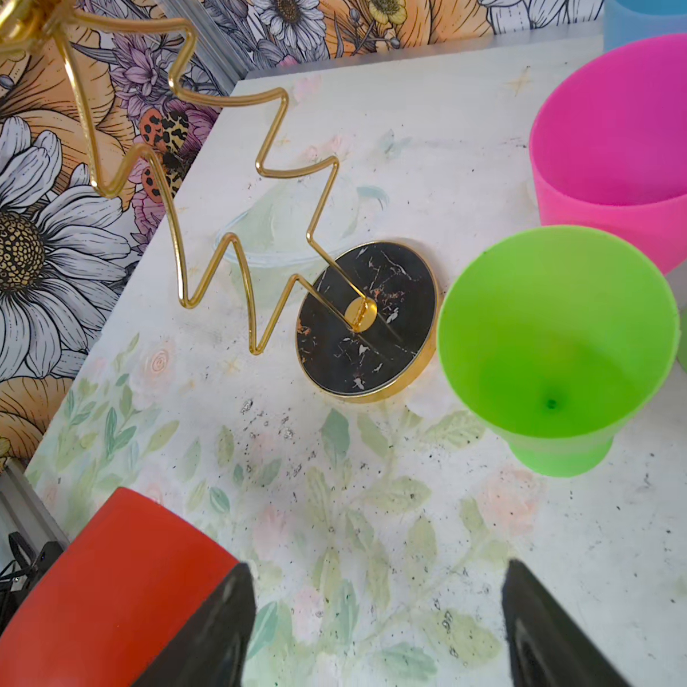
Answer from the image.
gripper-frame offset to the pink bowl near (652, 130), in cm? right: 14.1 centimetres / up: 9.9 centimetres / forward: 15.9 centimetres
